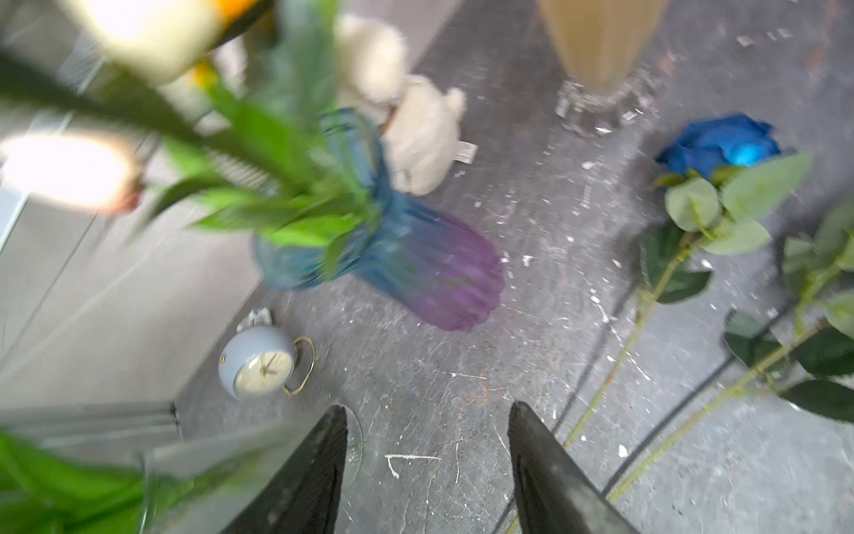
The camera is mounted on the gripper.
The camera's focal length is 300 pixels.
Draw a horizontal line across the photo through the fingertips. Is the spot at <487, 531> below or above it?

The spot at <487, 531> appears below the fingertips in the photo.

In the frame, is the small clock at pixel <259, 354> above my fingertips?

Yes.

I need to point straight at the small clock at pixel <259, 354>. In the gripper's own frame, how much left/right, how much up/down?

To line the gripper up with the small clock at pixel <259, 354> in its own frame, it should move 211 millimeters to the left and 187 millimeters down.

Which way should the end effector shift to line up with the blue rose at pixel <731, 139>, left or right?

Aligning the TCP with the blue rose at pixel <731, 139> requires a shift to the right.

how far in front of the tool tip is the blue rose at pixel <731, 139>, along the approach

The gripper's remaining advance to be level with the blue rose at pixel <731, 139> is 161 millimeters.

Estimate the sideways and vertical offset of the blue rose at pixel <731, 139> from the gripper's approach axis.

The alignment correction needed for the blue rose at pixel <731, 139> in the gripper frame is 217 millimeters to the right and 61 millimeters up.

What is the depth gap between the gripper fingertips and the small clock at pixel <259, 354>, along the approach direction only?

Projected onto the approach axis, the distance from the fingertips to the small clock at pixel <259, 354> comes to 222 millimeters.

